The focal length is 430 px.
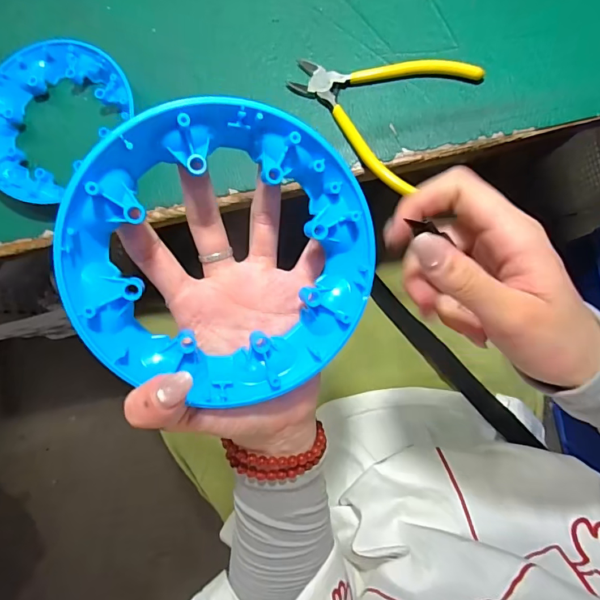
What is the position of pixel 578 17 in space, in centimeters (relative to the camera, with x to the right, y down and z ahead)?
(22.1, -22.5, 32.8)

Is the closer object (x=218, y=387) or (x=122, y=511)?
(x=218, y=387)

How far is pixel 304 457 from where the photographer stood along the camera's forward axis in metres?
0.254

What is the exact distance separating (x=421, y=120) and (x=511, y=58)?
0.286 feet

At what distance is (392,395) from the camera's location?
1.518 ft

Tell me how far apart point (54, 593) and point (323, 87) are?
1525 mm

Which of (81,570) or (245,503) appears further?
(81,570)

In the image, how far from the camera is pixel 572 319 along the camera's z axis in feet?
0.605

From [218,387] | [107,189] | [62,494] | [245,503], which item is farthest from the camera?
[62,494]

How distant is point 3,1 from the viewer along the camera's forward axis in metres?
0.396

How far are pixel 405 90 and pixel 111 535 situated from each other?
1410mm

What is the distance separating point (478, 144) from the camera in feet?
1.099

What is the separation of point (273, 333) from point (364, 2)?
0.301 meters

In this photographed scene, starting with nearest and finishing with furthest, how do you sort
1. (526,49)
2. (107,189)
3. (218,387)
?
(107,189), (218,387), (526,49)

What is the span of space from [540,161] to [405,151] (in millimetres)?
833

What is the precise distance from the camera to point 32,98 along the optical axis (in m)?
0.380

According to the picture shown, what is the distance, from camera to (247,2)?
0.371 metres

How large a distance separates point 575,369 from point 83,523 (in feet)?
4.638

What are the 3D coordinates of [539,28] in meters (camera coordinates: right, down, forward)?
(0.191, -0.217, 0.331)

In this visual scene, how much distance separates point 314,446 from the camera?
0.868ft

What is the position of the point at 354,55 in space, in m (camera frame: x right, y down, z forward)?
(0.045, -0.202, 0.346)

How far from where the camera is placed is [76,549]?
1.250 m

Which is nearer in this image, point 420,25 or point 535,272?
point 535,272
